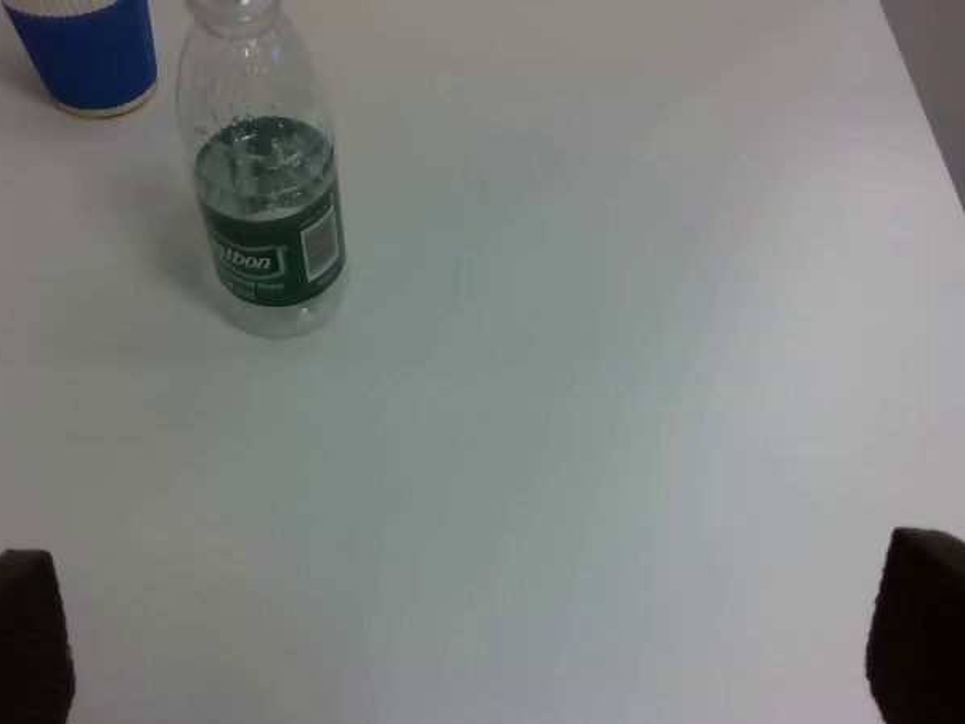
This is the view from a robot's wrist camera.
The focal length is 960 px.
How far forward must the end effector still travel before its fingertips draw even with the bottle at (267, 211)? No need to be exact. 11in
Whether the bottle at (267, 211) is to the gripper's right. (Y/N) N
